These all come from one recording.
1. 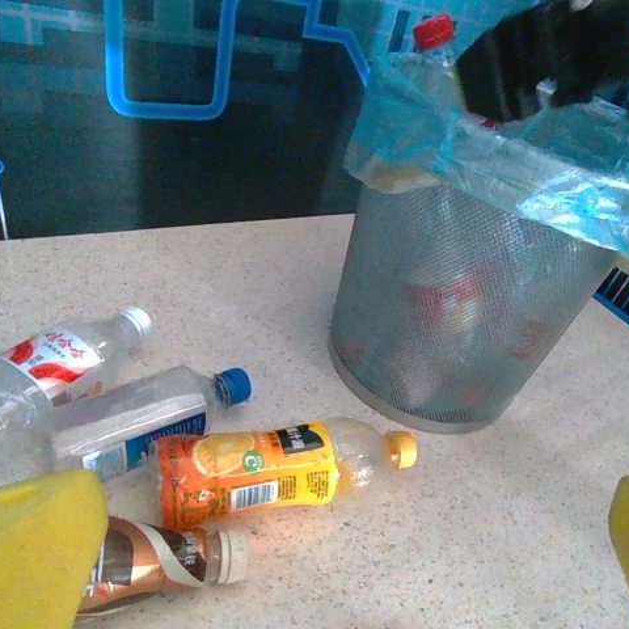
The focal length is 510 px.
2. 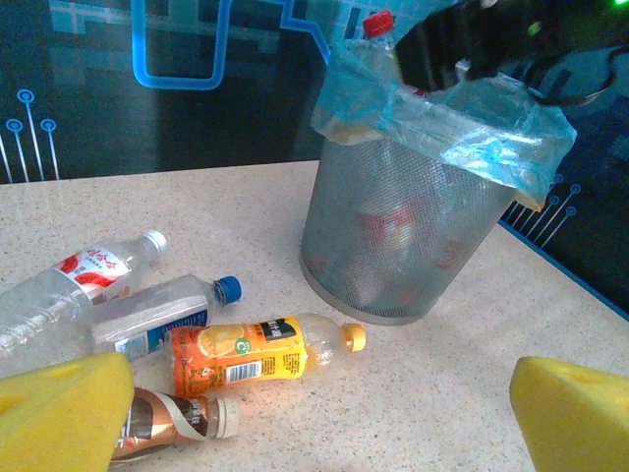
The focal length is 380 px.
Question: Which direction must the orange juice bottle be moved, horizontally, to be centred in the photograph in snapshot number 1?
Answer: Right

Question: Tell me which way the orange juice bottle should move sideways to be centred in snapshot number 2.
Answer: Right

